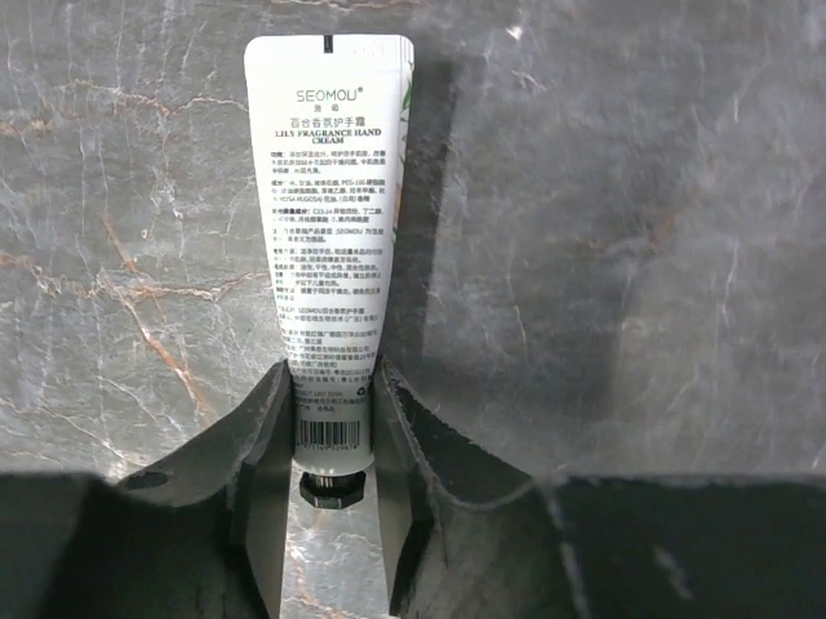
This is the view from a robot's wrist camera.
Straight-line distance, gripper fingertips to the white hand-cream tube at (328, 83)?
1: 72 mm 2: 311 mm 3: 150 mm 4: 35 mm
1
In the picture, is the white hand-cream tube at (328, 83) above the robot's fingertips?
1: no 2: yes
2
